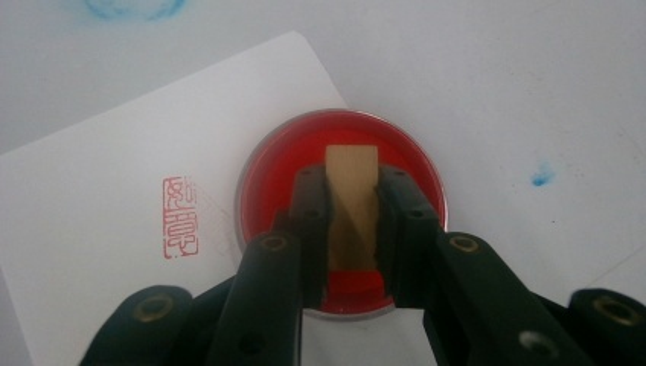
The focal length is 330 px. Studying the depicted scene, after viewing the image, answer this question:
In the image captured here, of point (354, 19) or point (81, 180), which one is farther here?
point (354, 19)

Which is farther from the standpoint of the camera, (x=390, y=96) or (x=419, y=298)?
(x=390, y=96)

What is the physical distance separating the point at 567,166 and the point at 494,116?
3.9 cm

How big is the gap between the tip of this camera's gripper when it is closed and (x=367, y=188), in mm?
21

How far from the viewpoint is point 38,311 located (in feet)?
0.38

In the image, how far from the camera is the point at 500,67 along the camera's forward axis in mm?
160

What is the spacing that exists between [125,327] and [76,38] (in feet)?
0.49

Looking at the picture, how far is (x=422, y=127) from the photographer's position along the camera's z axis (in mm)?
149

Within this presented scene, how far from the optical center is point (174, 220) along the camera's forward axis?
0.13 metres

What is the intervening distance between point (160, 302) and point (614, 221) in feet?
0.58

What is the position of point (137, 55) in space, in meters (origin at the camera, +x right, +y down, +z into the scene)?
(-0.083, -0.057, 0.147)

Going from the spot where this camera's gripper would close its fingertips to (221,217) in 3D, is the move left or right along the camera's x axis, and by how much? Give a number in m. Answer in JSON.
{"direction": "left", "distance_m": 0.049}

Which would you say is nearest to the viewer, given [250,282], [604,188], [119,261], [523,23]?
[250,282]

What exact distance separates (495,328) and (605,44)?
193 mm

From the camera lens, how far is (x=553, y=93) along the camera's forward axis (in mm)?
159

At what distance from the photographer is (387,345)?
0.12 metres

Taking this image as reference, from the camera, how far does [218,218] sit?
0.428 ft

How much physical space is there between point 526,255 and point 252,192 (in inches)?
4.51

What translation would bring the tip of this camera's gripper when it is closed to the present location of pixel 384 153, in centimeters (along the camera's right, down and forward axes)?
(1.6, -1.8, 1.8)

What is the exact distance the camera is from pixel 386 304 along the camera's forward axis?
4.42 inches

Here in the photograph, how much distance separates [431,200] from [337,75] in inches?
2.80

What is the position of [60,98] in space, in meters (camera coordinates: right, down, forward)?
(-0.111, -0.036, 0.139)

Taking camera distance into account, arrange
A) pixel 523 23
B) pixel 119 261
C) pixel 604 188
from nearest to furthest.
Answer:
pixel 119 261
pixel 604 188
pixel 523 23

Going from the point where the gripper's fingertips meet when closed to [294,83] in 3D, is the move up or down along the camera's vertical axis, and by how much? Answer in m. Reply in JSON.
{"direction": "up", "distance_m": 0.051}

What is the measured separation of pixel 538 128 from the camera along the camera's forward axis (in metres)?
0.15

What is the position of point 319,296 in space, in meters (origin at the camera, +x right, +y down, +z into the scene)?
(-0.001, 0.027, 0.078)

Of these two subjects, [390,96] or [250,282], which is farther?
[390,96]
